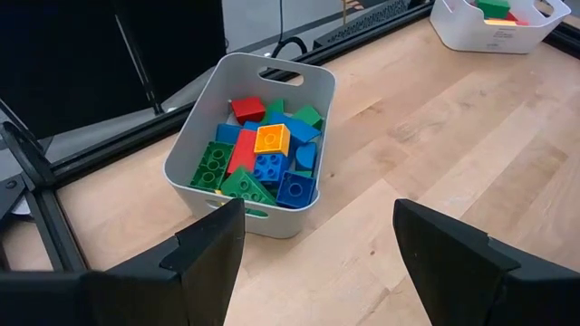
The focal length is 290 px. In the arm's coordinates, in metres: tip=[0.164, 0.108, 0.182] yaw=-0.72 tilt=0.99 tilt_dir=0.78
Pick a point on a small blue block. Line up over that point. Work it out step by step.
Small blue block: pixel (306, 149)
Going straight down, the gripper lands at: (280, 315)
Gap right in the picture ≈ 0.023 m
Gap up in the picture ≈ 0.169 m
Picture right, in the arm's axes = (cos(yaw), sin(yaw)) = (cos(-0.72), sin(-0.72)) = (0.752, -0.659)
Picture up, in the arm's axes = (-sin(yaw), cos(yaw)) = (0.659, 0.752)
Move = gap right · picture right + gap up · picture up = 0.023 · (0.752, -0.659) + 0.169 · (0.659, 0.752) = (0.129, 0.112) m
Goal = tip + move = (0.164, 0.108) + (0.129, 0.112) = (0.293, 0.220) m
Length of the move = √(0.129² + 0.112²) = 0.171 m
Lined up before moving (within 0.02 m)? 0.171 ≥ 0.02, so no
